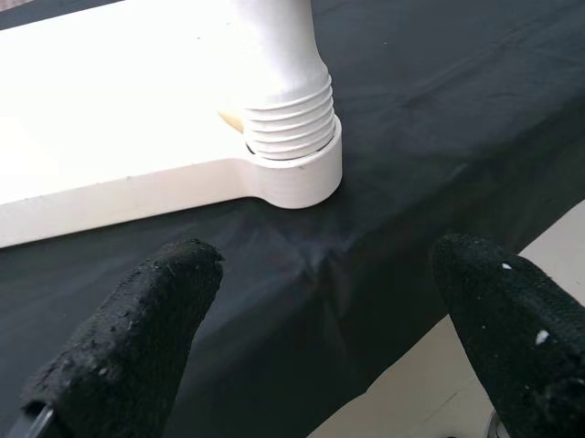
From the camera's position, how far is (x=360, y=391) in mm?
273

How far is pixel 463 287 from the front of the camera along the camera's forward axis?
8.7cm

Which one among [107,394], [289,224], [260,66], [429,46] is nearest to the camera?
[107,394]

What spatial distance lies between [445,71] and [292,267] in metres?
0.227

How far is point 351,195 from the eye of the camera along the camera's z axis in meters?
0.252

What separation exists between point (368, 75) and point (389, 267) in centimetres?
18.9

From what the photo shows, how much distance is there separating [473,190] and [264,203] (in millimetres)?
146

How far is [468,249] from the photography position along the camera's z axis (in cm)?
8.7

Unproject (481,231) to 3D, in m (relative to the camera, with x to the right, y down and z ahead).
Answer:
(0.137, 0.009, 0.273)

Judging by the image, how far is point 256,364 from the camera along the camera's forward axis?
0.223m

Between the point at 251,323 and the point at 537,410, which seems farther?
the point at 251,323

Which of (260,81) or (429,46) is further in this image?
(429,46)

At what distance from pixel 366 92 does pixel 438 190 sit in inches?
4.75

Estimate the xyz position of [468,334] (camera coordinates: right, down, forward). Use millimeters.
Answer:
(40, 27, 85)

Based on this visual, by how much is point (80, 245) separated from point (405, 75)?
298mm

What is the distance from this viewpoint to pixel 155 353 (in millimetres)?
68

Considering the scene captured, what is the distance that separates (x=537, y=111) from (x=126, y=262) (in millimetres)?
313

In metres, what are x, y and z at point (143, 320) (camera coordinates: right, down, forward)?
(-0.027, 0.018, 0.065)

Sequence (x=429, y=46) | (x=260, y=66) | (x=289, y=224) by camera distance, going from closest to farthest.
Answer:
1. (x=260, y=66)
2. (x=289, y=224)
3. (x=429, y=46)

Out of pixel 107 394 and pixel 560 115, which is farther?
pixel 560 115

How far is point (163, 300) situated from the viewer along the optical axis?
0.236 ft

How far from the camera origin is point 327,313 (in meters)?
0.237

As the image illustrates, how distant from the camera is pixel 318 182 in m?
0.237
